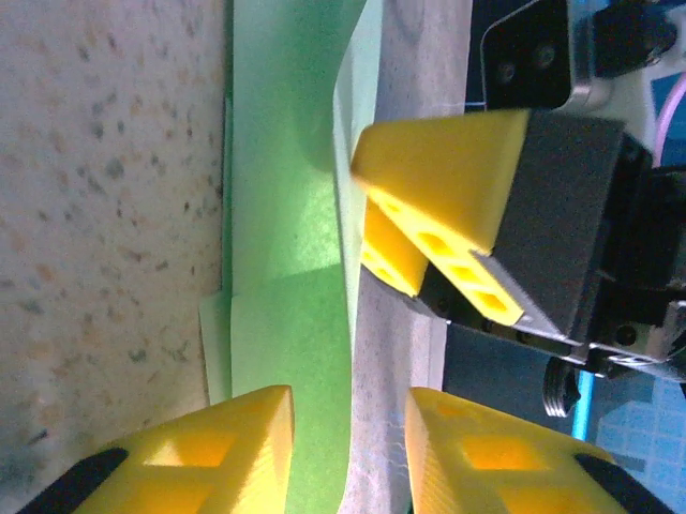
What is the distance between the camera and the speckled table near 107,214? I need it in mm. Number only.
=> 72
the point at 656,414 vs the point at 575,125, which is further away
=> point at 656,414
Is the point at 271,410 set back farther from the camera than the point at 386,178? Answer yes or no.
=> No
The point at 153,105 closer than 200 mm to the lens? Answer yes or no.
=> Yes
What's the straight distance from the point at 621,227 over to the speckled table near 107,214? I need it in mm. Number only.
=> 128
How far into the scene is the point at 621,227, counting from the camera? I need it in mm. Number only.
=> 117
